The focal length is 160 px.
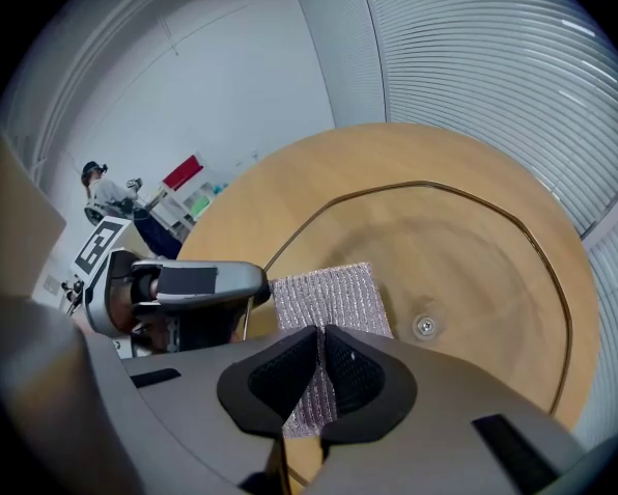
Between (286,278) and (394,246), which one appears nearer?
(286,278)

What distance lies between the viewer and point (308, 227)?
0.825ft

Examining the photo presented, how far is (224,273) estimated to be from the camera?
0.11 m

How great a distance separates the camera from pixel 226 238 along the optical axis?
0.31m

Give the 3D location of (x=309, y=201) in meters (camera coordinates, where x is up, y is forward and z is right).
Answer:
(0.086, 0.289, 0.001)

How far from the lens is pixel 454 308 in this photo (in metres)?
0.12

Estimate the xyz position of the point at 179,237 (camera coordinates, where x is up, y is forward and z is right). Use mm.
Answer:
(169, 2083, -2007)

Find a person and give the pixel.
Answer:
(103, 189)

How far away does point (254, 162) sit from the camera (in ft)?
6.21

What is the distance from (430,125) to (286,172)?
67.8 cm

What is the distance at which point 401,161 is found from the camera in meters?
0.29

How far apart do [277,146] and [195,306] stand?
2.14m

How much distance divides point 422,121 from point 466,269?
774mm

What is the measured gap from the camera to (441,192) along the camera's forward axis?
8.29 inches

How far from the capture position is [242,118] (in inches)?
56.75

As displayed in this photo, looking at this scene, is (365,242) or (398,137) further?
(398,137)

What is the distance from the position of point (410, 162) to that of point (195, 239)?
0.54m

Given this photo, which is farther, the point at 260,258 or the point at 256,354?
the point at 260,258
